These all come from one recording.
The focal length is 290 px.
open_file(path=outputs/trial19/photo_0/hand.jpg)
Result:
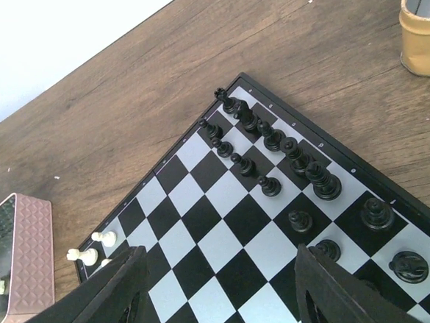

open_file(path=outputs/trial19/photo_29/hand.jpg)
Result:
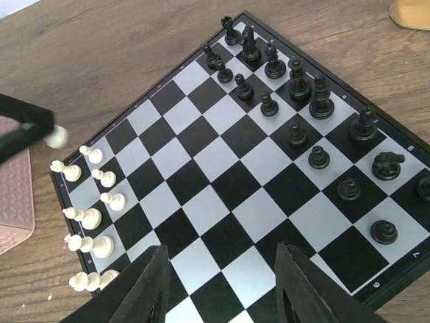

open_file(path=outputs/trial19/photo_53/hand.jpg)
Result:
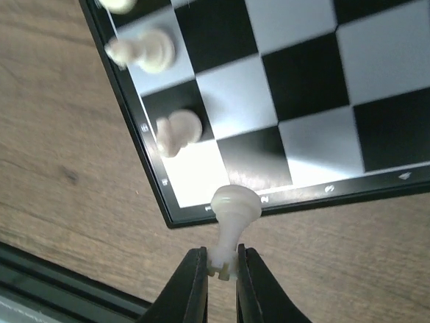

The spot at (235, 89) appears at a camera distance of 13.2 centimetres.
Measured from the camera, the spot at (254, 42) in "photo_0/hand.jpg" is 32.8 centimetres away.
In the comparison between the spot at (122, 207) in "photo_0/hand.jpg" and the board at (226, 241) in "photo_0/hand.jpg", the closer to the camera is the board at (226, 241) in "photo_0/hand.jpg".
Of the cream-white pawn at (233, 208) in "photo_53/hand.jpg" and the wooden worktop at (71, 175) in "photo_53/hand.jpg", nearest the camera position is the cream-white pawn.
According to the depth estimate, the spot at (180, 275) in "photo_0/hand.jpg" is 24.6 centimetres from the camera.
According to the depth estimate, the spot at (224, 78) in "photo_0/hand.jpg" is 33.3 centimetres from the camera.
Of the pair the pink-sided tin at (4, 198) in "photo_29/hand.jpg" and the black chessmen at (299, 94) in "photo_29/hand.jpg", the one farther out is the pink-sided tin.
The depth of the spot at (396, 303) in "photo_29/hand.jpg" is 18.7 centimetres.
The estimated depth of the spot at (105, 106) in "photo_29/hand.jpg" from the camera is 35.5 centimetres.
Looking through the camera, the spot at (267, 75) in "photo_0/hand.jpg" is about 30.0 centimetres away.
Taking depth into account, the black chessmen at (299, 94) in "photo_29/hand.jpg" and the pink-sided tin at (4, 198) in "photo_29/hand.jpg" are 31.8 centimetres apart.
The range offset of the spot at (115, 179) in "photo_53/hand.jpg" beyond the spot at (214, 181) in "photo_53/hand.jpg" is 3.9 centimetres.
